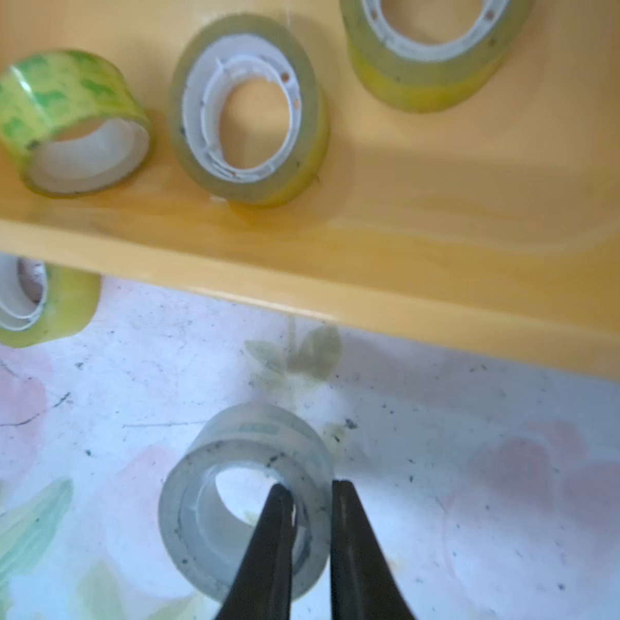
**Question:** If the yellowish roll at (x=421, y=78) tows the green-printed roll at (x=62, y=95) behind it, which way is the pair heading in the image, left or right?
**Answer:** Right

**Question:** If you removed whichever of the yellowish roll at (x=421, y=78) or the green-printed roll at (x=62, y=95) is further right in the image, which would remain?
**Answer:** The green-printed roll

